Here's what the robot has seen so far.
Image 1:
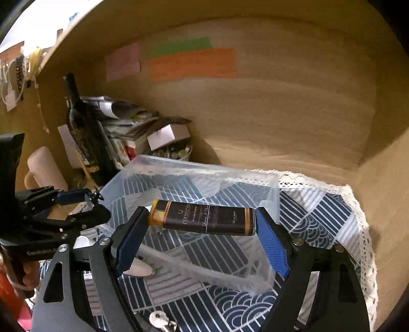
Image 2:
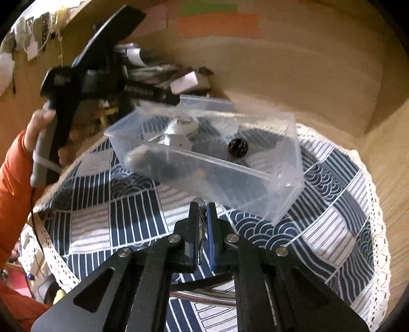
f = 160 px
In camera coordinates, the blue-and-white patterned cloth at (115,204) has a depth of 19.6 centimetres.
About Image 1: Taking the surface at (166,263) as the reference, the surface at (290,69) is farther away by 4.3 centimetres.
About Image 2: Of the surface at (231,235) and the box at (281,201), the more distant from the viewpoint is the box at (281,201).
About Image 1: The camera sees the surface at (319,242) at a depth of 17.4 centimetres.
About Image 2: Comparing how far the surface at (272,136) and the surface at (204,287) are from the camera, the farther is the surface at (272,136).
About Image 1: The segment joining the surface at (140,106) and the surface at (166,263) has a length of 37.9 centimetres.
